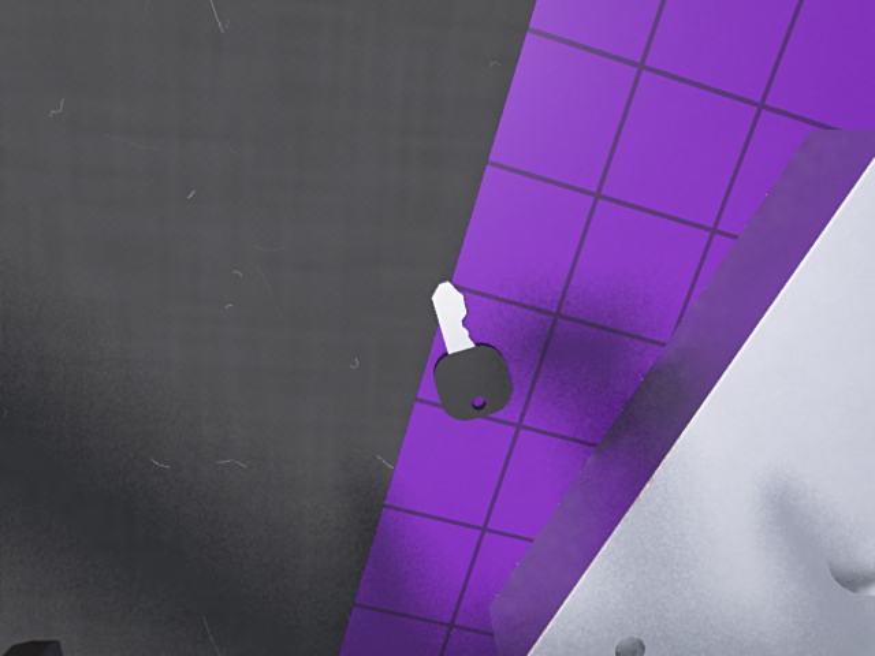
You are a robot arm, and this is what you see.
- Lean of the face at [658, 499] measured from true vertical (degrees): 90
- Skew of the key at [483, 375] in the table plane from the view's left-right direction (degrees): 74
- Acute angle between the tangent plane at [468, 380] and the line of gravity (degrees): 90
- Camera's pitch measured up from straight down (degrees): 15
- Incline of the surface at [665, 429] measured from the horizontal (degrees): 90
